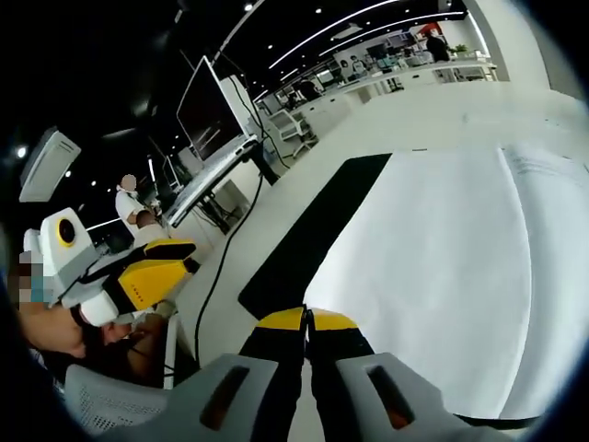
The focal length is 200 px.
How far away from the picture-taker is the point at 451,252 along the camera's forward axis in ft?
0.40

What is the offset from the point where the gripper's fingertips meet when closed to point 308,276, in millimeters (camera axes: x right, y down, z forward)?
(3, -8, 73)

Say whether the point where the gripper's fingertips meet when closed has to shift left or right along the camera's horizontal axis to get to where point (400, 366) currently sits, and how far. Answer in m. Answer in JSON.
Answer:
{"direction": "right", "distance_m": 0.030}

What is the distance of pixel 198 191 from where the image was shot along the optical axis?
324 millimetres

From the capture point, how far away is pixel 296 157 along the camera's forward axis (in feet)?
10.25

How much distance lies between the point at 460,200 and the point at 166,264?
0.844ft

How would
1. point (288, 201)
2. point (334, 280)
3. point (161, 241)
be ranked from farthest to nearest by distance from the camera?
point (288, 201) > point (334, 280) > point (161, 241)

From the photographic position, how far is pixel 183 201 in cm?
33.5

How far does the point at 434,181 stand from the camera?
0.622 ft

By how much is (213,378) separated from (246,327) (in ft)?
0.54

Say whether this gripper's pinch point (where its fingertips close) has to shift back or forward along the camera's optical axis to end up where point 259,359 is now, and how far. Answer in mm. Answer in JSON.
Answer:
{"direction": "back", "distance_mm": 70}

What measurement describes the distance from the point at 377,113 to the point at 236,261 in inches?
23.65

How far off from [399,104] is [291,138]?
2696mm

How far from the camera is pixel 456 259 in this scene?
116mm

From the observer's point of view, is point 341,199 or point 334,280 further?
point 341,199

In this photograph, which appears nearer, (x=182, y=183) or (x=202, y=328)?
(x=202, y=328)

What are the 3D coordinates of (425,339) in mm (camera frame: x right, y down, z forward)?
(80, 74, 91)

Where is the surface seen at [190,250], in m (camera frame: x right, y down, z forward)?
(-0.088, 0.020, 0.134)

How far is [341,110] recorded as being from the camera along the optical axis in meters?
2.08

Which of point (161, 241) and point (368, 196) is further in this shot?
point (368, 196)

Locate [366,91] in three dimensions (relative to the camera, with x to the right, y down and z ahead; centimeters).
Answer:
(98.6, -204.6, 234.6)

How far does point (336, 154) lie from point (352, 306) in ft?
1.18

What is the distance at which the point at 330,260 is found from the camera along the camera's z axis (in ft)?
0.63

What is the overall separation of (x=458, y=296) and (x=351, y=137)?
18.25 inches

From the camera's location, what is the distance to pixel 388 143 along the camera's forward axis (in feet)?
1.09

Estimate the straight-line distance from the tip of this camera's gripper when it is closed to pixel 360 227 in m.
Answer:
0.12

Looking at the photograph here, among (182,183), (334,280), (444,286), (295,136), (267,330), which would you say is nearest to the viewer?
(267,330)
